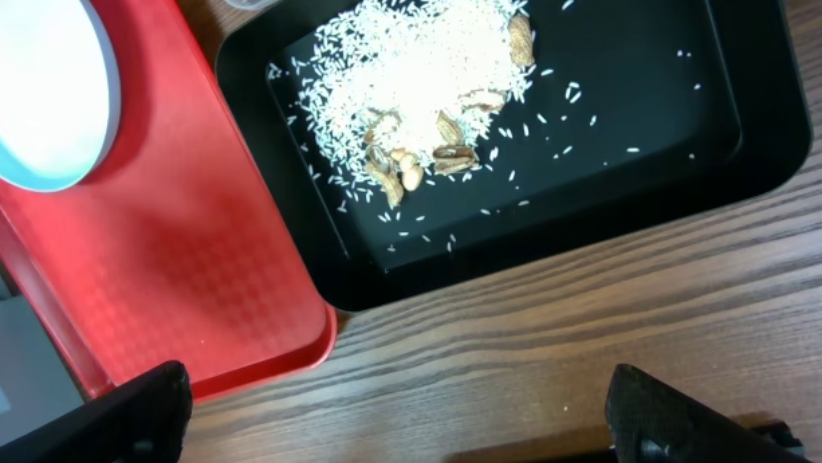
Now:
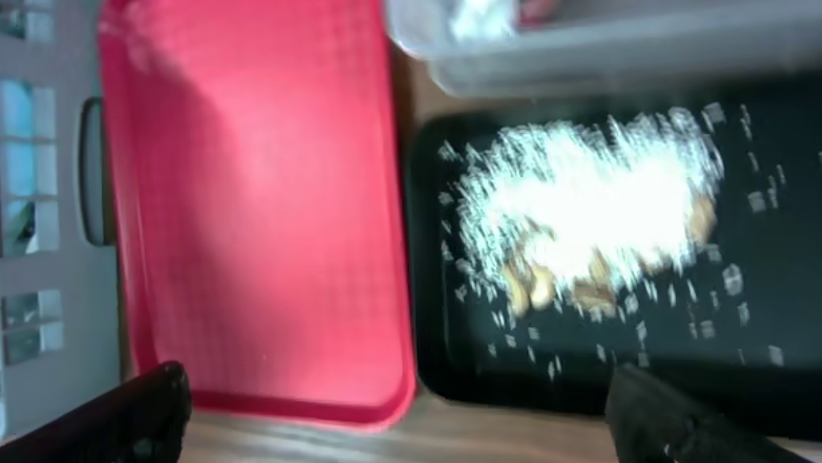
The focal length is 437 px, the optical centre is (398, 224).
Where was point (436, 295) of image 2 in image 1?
[323, 220]
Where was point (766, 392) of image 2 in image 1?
[635, 186]
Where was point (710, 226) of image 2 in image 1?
[530, 43]
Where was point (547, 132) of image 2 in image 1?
[356, 13]
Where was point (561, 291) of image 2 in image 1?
[426, 165]
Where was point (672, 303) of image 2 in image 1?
[526, 134]
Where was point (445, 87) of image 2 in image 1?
[242, 4]
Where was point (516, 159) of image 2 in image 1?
[338, 52]
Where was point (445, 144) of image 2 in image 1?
[271, 66]
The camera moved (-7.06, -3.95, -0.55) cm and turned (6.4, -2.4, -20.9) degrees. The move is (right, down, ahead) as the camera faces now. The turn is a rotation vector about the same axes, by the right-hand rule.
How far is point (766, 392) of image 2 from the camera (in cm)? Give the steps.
Match in image 1: (635, 186)
Lens distortion: small
Corrected for the turn = (635, 186) rotated by (-6.4, 2.4, 20.9) degrees = (650, 327)
Shift in x = 650 − 766 = -116 px
Pixels from centre = 650 − 398 = 252 px
Depth = (focal length × move right − pixels from centre × move ahead) / shift = (437 × (-7.06) − 252 × (-0.55)) / (-116) = (-3085.22 − (-138.6)) / (-116) = -2946.62 / (-116) = 25.4 cm
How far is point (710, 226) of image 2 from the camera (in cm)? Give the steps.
Match in image 1: (530, 43)
Lens distortion: small
Corrected for the turn = (530, 43) rotated by (-6.4, 2.4, 20.9) degrees = (592, 155)
Shift in x = 592 − 710 = -118 px
Pixels from centre = 592 − 398 = 194 px
Depth = (focal length × move right − pixels from centre × move ahead) / shift = (437 × (-7.06) − 194 × (-0.55)) / (-118) = (-3085.22 − (-106.7)) / (-118) = -2978.52 / (-118) = 25.2 cm
